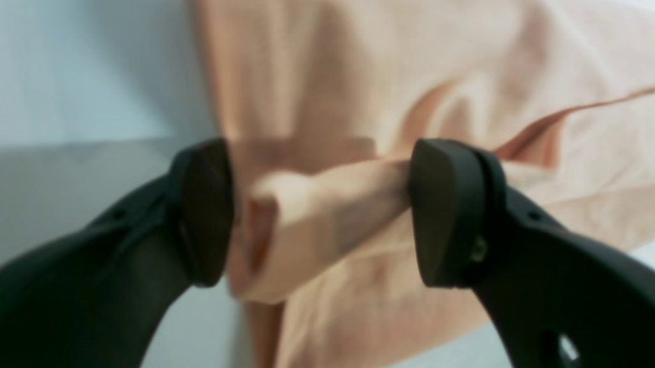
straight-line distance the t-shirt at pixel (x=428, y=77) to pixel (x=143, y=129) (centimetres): 9.3
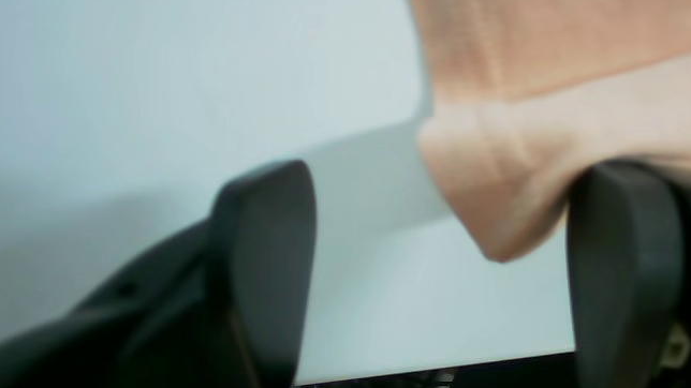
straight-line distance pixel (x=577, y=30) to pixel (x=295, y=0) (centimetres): 9.1
